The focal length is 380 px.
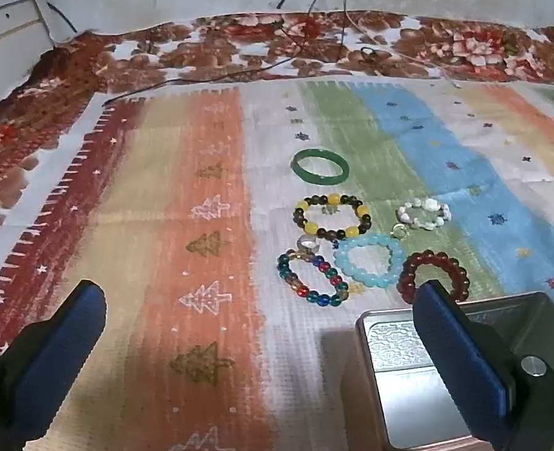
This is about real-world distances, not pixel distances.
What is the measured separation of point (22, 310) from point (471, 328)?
13.44 inches

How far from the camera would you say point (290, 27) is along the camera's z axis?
0.993m

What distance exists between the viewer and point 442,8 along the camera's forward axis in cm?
100.6

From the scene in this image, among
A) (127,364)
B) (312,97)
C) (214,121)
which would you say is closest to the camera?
(127,364)

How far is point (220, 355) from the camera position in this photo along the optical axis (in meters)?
0.262

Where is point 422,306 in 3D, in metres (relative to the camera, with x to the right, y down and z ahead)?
(0.044, 0.025, 0.109)

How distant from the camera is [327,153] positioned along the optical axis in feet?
1.685

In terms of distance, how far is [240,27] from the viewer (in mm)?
996

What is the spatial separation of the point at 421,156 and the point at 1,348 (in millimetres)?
539

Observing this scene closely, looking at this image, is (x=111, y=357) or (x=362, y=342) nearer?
(x=362, y=342)

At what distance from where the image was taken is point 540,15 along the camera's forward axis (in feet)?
3.232

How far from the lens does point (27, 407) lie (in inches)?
2.36

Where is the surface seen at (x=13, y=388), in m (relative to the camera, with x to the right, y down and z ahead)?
(-0.052, 0.035, 0.058)

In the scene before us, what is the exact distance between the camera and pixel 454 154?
0.502m

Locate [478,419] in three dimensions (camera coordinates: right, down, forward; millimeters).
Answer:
(44, 44, 68)

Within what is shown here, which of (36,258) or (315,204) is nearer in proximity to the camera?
(36,258)

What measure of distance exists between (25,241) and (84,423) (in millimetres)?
242

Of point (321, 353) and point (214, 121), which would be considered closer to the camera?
point (321, 353)

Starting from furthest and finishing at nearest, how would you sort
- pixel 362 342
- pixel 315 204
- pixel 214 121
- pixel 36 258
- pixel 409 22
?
pixel 409 22 → pixel 214 121 → pixel 315 204 → pixel 36 258 → pixel 362 342

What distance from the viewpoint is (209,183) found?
454 mm

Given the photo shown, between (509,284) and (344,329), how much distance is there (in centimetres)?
16.8

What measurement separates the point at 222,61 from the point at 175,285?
2.238 ft

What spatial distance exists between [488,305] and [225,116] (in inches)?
20.14
